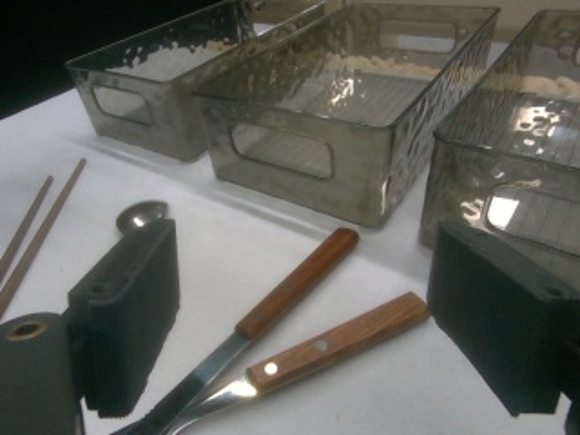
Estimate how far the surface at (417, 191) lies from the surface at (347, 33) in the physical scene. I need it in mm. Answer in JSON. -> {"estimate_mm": 251}
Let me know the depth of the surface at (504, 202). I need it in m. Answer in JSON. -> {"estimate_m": 0.212}
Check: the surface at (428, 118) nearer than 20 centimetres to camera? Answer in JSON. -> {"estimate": false}
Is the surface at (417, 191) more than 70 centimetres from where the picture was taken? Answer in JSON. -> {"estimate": false}
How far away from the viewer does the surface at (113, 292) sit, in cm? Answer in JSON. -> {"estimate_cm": 6.5}
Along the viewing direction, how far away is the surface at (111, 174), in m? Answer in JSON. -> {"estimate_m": 0.351}
